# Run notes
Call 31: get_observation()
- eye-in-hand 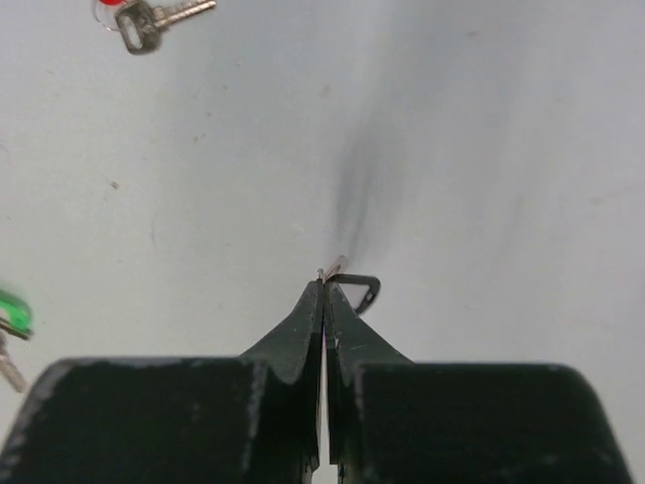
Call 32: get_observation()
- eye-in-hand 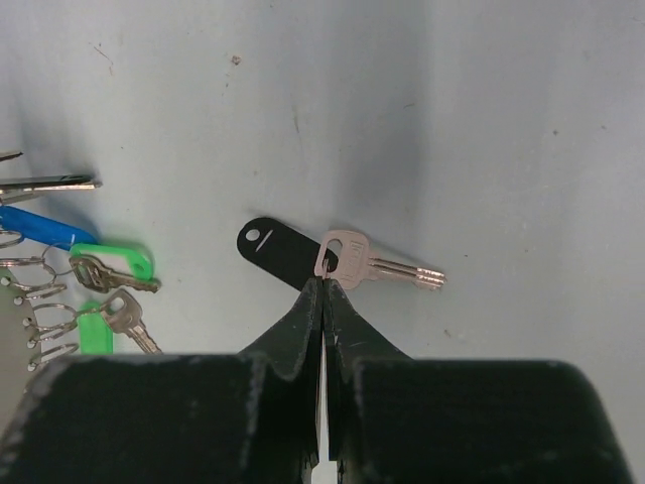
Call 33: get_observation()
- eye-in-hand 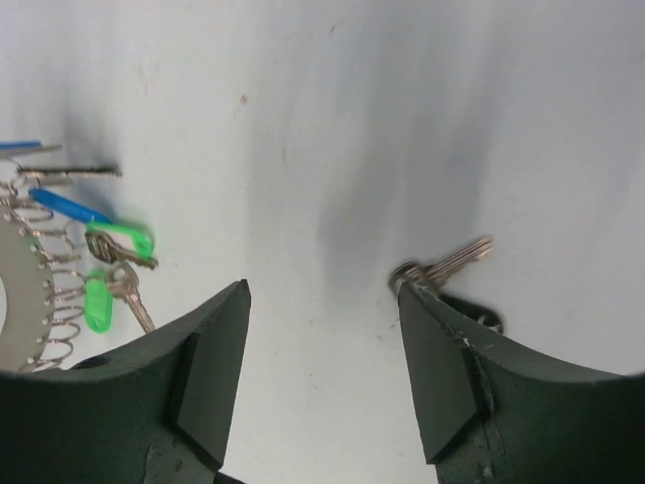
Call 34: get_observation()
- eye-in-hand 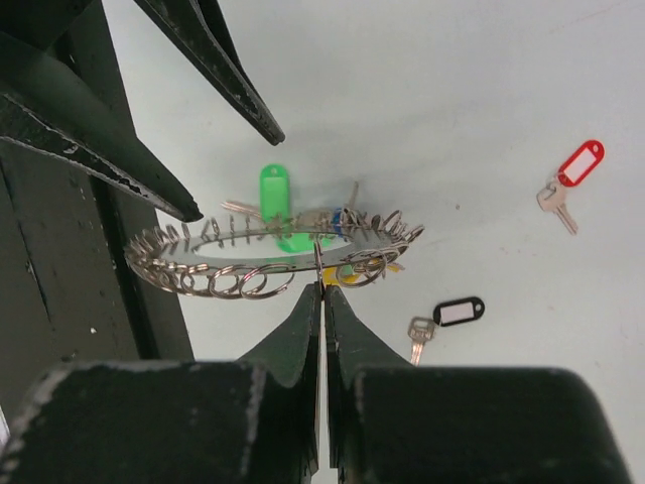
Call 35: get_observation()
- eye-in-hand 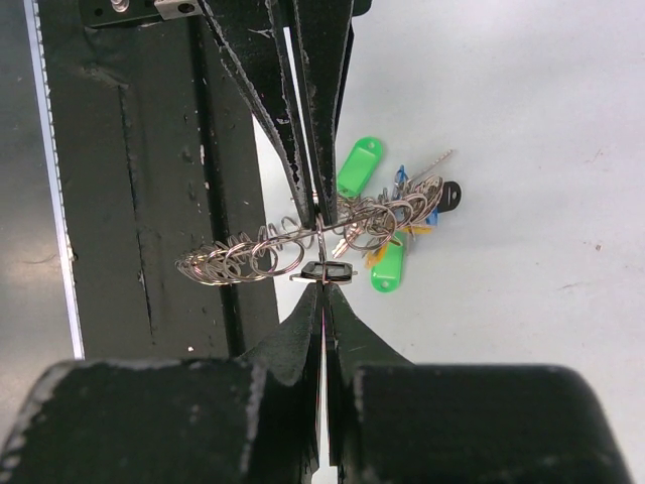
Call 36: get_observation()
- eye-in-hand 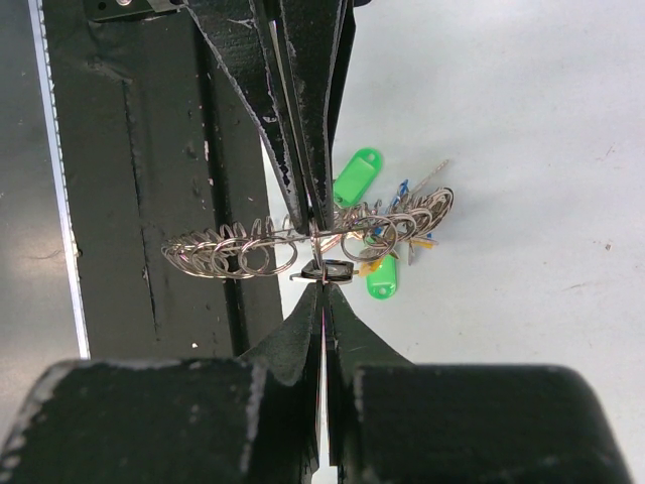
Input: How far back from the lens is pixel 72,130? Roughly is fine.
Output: approx. 12 inches
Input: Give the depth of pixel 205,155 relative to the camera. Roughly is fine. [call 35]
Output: approx. 12 inches
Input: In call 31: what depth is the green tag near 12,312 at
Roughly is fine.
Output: approx. 10 inches
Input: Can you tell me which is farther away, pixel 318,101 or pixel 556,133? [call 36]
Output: pixel 556,133
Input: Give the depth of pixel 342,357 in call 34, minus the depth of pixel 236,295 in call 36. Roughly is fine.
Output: -9 inches
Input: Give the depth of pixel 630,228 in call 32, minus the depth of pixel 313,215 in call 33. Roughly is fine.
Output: -3 inches
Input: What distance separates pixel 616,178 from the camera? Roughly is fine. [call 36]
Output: approx. 11 inches
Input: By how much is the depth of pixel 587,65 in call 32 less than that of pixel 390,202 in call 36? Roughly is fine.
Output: 7 inches
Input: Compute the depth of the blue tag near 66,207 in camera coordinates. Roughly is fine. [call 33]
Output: approx. 9 inches
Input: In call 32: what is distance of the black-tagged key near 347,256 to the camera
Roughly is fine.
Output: approx. 7 inches
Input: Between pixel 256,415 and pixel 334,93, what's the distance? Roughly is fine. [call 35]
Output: approx. 4 inches
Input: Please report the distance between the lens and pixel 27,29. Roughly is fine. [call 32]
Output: approx. 8 inches
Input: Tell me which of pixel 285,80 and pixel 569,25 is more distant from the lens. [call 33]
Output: pixel 285,80
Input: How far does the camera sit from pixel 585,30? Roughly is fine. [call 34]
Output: approx. 13 inches
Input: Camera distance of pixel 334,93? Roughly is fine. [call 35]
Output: approx. 4 inches
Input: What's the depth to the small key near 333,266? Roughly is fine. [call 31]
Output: approx. 9 inches
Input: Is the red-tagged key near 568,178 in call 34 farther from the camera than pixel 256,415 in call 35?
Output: yes
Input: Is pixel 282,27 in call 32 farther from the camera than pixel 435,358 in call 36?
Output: no
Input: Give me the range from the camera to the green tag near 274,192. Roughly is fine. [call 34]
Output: approx. 13 inches
